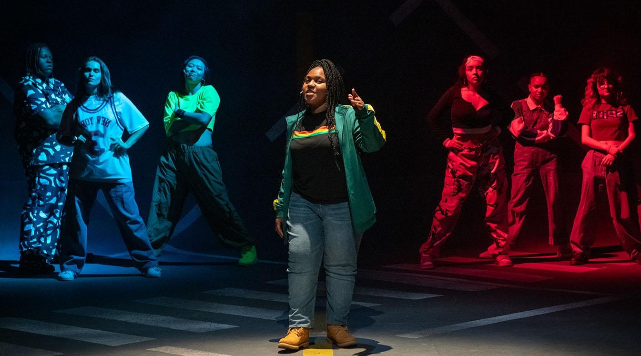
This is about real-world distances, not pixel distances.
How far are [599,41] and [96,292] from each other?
8.32 m

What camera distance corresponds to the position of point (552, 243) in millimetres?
10166

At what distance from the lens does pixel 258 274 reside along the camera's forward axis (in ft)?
30.8

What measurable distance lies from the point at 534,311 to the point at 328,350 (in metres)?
2.01

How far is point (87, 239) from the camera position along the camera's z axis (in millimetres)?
12019

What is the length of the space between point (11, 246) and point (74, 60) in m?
2.57

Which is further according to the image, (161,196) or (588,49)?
(588,49)

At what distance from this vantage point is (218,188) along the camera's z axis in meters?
10.2

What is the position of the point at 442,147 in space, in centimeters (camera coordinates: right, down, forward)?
(184, -45, 1339)

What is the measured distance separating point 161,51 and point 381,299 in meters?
6.02

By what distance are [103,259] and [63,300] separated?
125 inches

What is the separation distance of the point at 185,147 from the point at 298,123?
174 inches

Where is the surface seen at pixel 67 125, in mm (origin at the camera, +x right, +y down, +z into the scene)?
(-2613, -546, 9178)

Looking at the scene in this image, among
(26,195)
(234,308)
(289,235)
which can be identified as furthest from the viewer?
(26,195)

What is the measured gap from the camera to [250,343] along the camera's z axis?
5860 millimetres

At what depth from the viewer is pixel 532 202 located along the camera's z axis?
1350 centimetres

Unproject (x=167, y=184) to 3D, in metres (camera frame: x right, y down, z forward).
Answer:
(-1.78, 0.08, 10.34)

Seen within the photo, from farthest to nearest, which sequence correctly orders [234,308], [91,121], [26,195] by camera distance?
[26,195]
[91,121]
[234,308]

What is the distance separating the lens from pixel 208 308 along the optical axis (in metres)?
7.31

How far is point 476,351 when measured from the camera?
5.49 meters

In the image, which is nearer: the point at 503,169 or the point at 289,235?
the point at 289,235

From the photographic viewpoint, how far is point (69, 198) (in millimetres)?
9217
